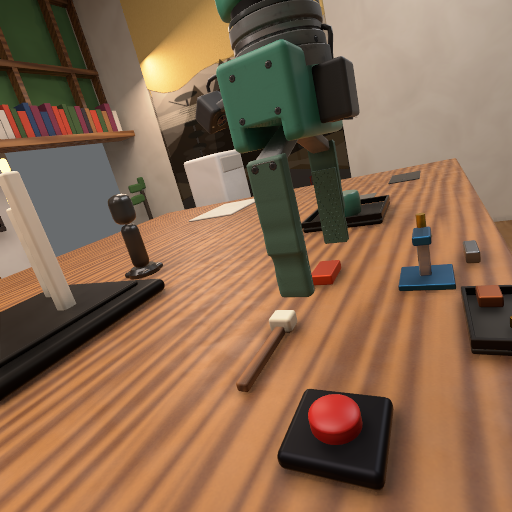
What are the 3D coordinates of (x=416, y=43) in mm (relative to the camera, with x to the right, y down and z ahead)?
(1277, -1691, 2693)

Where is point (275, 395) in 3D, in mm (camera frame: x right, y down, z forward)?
(25, 178, 433)

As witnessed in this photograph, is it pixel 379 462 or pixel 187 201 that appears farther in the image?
pixel 187 201

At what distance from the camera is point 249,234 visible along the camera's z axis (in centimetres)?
135.5

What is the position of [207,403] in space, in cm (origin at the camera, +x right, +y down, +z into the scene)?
(-6.5, 19.6, 45.0)

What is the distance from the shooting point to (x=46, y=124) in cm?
324.7

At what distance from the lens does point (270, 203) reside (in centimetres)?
20.7

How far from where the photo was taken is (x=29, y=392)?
593mm

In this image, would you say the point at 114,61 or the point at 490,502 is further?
the point at 114,61

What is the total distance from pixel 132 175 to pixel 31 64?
149.4 centimetres

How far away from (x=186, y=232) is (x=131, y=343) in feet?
3.720

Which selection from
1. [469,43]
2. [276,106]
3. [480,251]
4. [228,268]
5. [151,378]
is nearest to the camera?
[276,106]

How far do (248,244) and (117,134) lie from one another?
11.302 ft

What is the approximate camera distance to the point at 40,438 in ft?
1.531

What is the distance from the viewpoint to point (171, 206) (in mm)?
4345

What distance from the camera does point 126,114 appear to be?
412.5 cm

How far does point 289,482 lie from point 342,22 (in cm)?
341.5

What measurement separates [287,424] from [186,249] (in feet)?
3.503

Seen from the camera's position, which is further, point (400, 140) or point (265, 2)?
point (400, 140)

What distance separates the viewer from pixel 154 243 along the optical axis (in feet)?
5.547

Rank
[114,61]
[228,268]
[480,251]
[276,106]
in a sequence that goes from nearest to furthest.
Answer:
[276,106] → [480,251] → [228,268] → [114,61]

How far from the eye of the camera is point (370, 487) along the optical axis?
0.286m

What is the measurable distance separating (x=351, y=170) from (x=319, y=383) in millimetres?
3099
